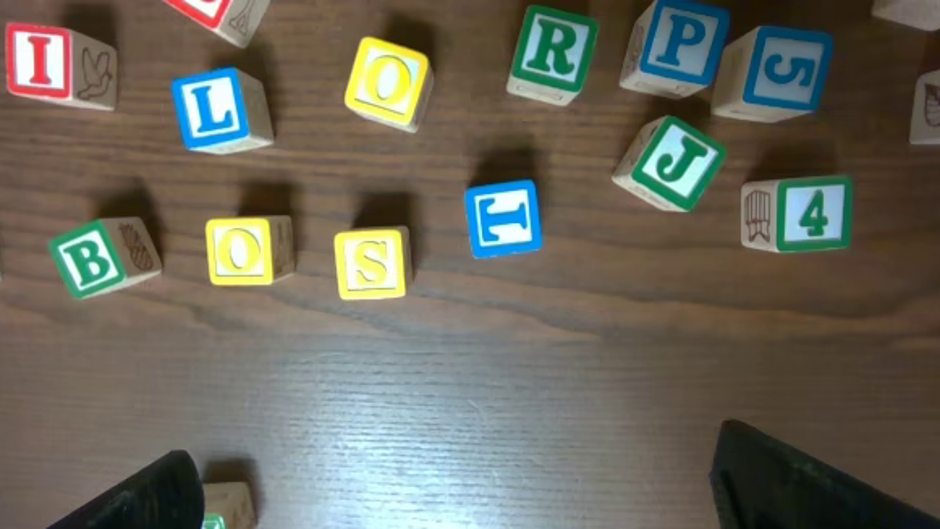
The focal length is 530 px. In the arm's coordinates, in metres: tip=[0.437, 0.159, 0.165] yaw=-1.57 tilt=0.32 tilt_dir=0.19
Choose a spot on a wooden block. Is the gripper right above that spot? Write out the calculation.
Wooden block: pixel (105, 253)
Going straight down, the gripper lands at: (462, 319)
Offset right in the image ≈ -0.163 m
Offset up in the image ≈ 0.033 m
Image right, in the arm's axes = (cos(yaw), sin(yaw)) = (cos(-1.57), sin(-1.57)) = (0.001, -1.000)
Image up, in the arm's axes = (-sin(yaw), cos(yaw)) = (1.000, 0.001)
Move = offset right × image right + offset up × image up = -0.163 × (0.001, -1.000) + 0.033 × (1.000, 0.001) = (0.033, 0.163) m
Goal = tip + move = (0.437, 0.159) + (0.033, 0.163) = (0.470, 0.322) m
Distance to move = √(0.033² + 0.163²) = 0.166 m
Lined up (within 0.02 m)? 0.166 ≥ 0.02, so no
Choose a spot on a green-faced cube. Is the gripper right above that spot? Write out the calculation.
Green-faced cube: pixel (795, 220)
Going straight down, the gripper lands at: (462, 319)
Offset right in the image ≈ 0.139 m
Offset up in the image ≈ 0.050 m
Image right, in the arm's axes = (cos(yaw), sin(yaw)) = (cos(-1.57), sin(-1.57)) = (0.001, -1.000)
Image up, in the arm's axes = (-sin(yaw), cos(yaw)) = (1.000, 0.001)
Move = offset right × image right + offset up × image up = 0.139 × (0.001, -1.000) + 0.050 × (1.000, 0.001) = (0.050, -0.139) m
Goal = tip + move = (0.437, 0.159) + (0.050, -0.139) = (0.487, 0.020) m
Distance to move = √(0.050² + (-0.139)²) = 0.148 m
Lined up (within 0.02 m)? 0.148 ≥ 0.02, so no
